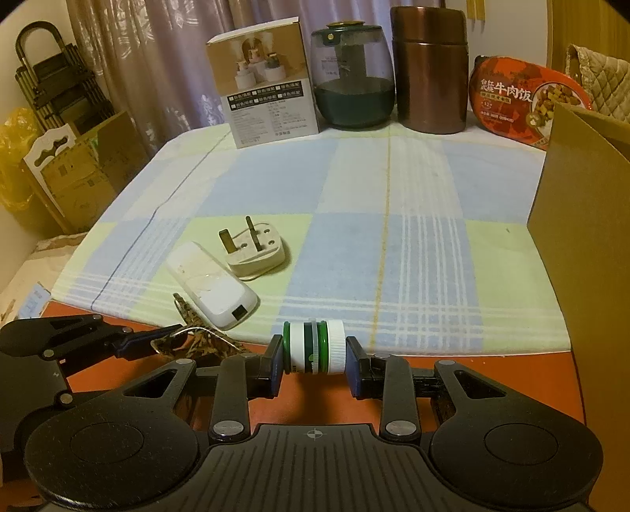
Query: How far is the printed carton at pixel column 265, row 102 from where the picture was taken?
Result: 37.8 centimeters
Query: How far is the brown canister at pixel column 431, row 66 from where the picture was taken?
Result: 30.6 centimeters
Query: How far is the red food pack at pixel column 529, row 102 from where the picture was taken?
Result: 29.2 centimeters
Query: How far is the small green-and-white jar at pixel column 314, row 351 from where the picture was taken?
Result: 13.2 centimeters
